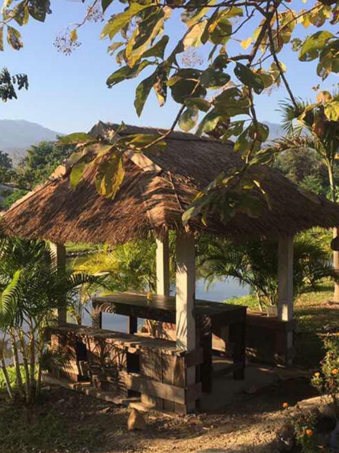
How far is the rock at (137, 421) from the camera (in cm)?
468.8
